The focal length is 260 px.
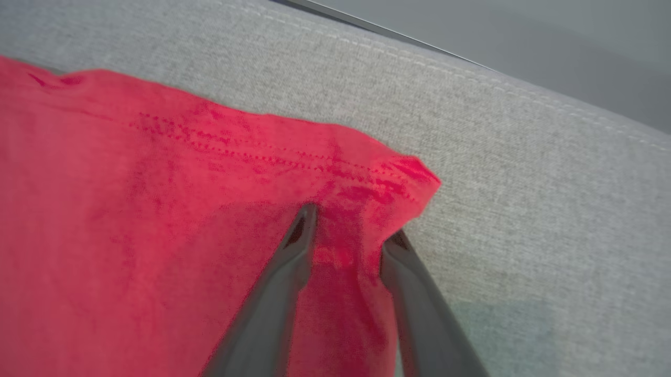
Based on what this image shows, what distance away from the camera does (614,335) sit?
8.8cm
